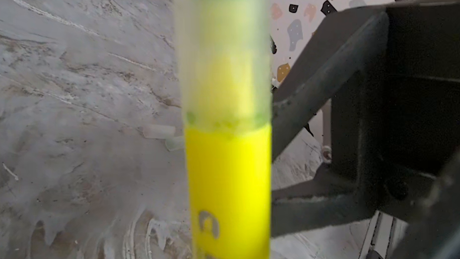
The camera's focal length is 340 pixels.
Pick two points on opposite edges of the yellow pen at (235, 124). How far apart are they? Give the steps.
Real size ≈ 1.4 cm
Edge pixels: (185, 126), (270, 124)
Size in pixels = √((270 − 185)² + (126 − 124)²) = 85 px
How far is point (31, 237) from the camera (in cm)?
25.3
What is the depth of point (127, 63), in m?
0.46
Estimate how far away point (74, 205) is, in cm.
28.9
